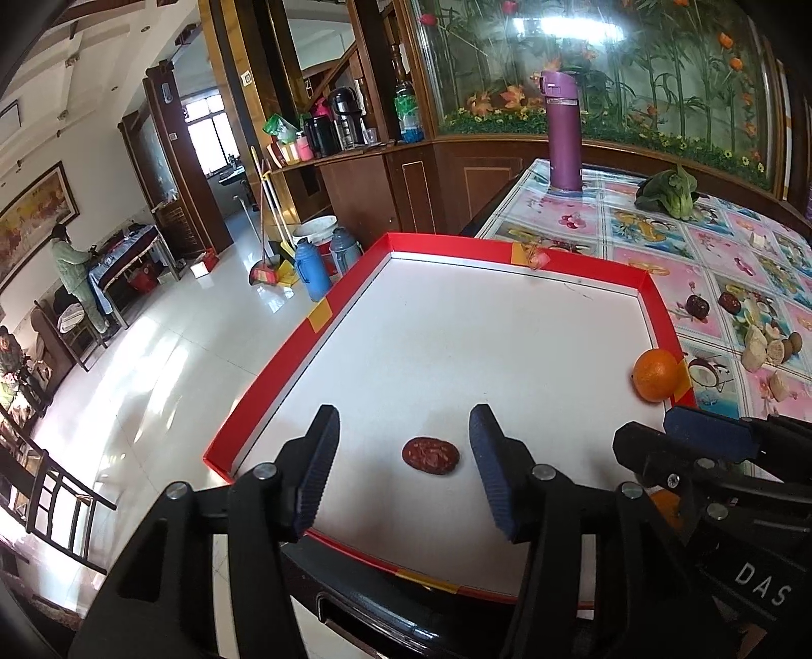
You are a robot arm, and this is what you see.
Operator: What's the overall length of the wrinkled red date in cm?
Robot: About 2.8 centimeters.
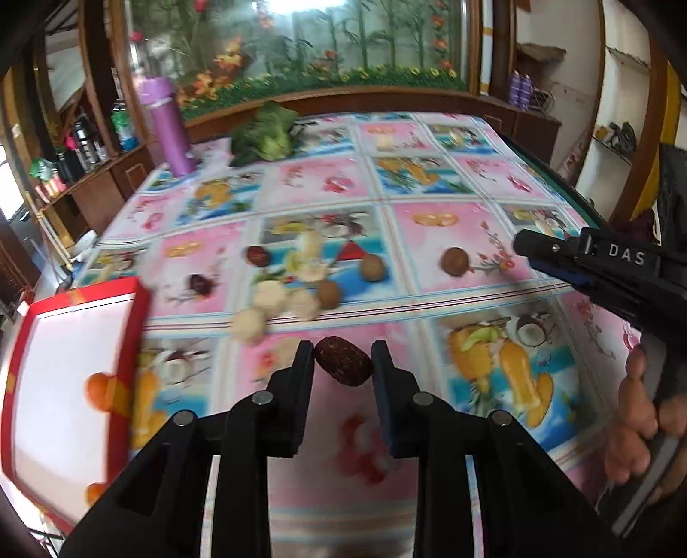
Operator: What's the overall length of the dark red wrinkled date in cm?
Robot: About 2.8 centimeters.
